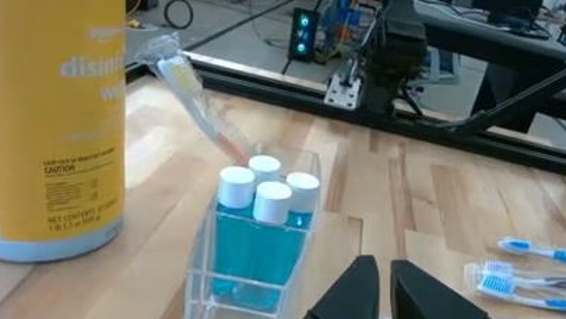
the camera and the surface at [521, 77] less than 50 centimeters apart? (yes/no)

no

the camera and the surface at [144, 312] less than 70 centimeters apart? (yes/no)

yes

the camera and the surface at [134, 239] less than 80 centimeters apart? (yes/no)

yes

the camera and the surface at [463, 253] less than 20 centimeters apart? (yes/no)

no

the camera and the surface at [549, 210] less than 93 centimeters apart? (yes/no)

yes

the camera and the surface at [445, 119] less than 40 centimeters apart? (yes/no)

no

